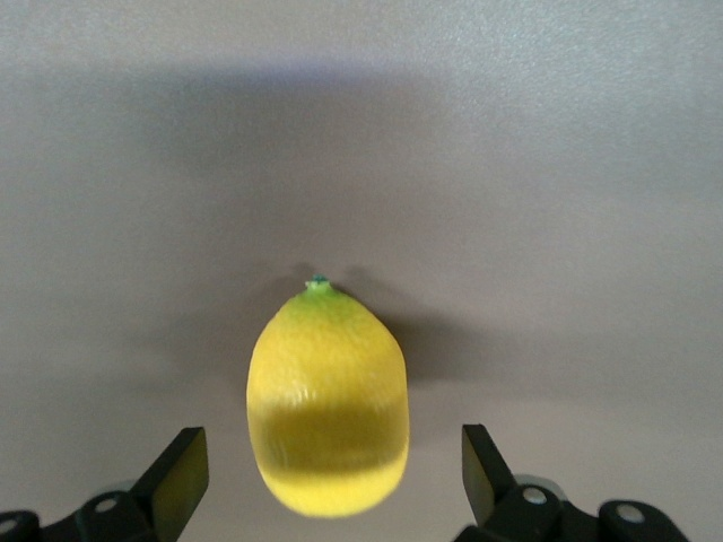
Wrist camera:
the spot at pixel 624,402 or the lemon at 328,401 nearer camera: lemon at 328,401
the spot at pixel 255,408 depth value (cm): 15.4
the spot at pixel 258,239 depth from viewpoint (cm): 18.1
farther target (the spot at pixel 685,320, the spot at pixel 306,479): spot at pixel 685,320
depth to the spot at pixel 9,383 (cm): 22.2
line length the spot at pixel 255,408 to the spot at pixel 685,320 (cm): 17.8
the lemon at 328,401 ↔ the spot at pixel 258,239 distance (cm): 7.4
